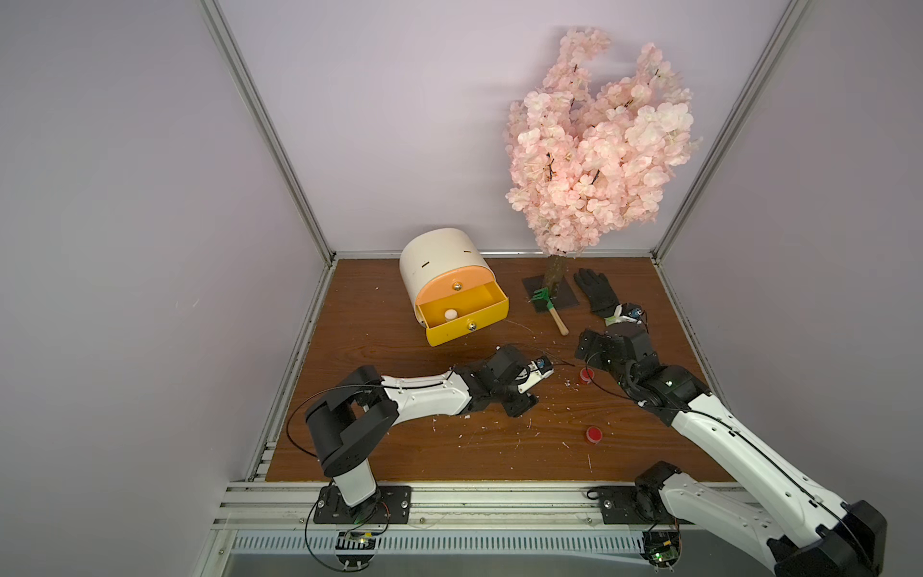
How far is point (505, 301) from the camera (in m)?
0.886
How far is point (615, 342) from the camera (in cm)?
58.6
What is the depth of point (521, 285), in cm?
114.9
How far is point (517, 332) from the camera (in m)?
1.036
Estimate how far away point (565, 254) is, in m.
0.897
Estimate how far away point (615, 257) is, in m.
1.277
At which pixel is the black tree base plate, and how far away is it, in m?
(563, 296), 1.105 m
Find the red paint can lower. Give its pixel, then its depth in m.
(594, 433), 0.814 m
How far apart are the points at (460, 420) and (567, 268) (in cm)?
62.2
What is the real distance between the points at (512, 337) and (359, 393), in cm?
59.2
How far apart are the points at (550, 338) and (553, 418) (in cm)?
22.9
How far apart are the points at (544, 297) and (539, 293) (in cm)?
4.0
